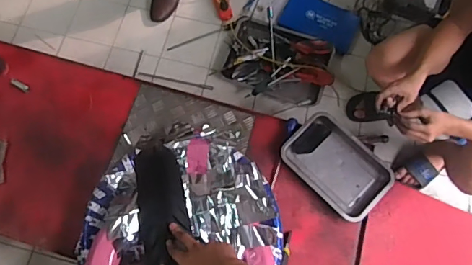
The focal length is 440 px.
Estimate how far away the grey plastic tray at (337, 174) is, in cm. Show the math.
Edges: (297, 129), (377, 204)
Physical size ≈ 33.3 cm
Apparent size = sqrt((377 - 297)^2 + (204 - 129)^2) = 110 px
Distance = focal length * physical size / apparent size = 440 * 33.3 / 110 = 133.2 cm
